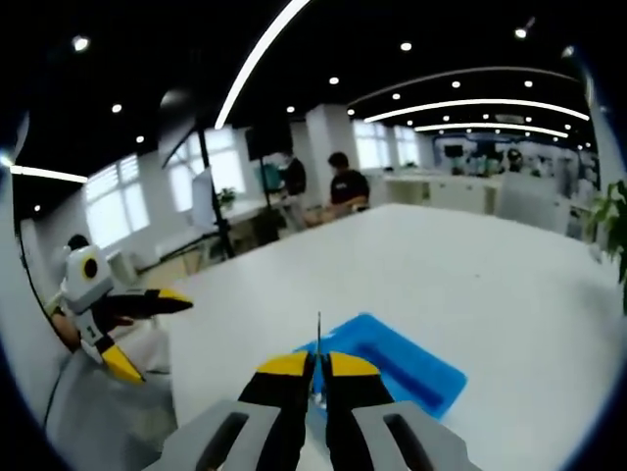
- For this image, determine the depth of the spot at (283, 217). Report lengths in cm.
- 245.3 cm
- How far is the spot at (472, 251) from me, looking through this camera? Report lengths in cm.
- 46.1 cm
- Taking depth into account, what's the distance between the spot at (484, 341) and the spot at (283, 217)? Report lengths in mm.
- 2394 mm
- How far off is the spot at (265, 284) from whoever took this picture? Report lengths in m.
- 0.510 m
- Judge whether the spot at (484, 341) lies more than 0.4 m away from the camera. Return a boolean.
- false
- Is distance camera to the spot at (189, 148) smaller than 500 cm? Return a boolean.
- true
